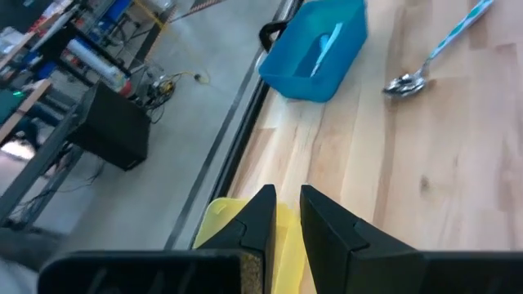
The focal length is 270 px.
Prompt: If the image were rotated a full 360 degrees, which side would the light blue handle be on, right or left?
A. left B. right
Response: B

Prompt: If every pixel's y were replaced by height minus y, which side would the light blue handle land on, left or right?
A. right B. left
Response: A

